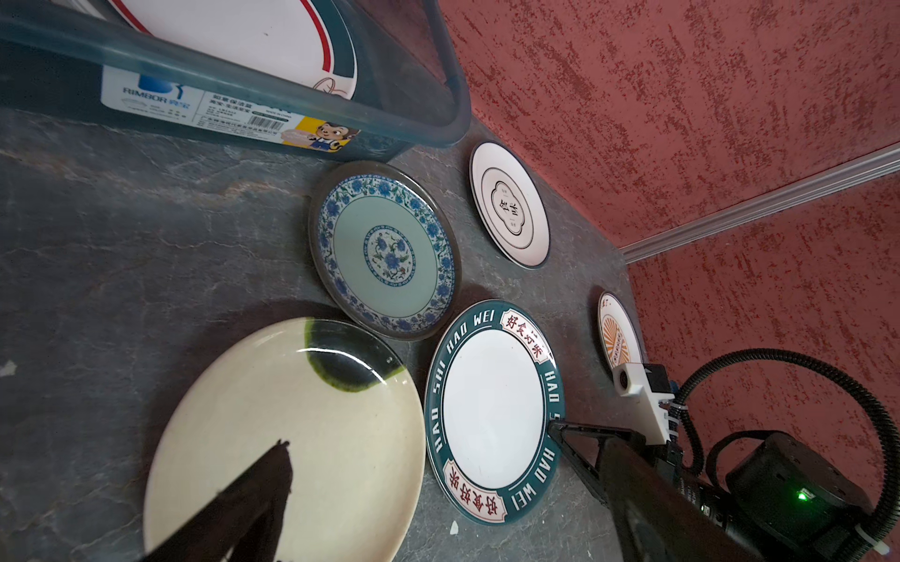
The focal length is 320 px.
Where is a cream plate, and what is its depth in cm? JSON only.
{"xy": [314, 385], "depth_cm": 20.3}
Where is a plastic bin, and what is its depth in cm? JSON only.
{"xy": [79, 38], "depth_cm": 10.9}
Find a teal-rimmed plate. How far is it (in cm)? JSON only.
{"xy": [495, 396], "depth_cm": 31.6}
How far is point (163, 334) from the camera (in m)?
0.164
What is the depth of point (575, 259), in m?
0.584
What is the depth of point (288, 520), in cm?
17.4
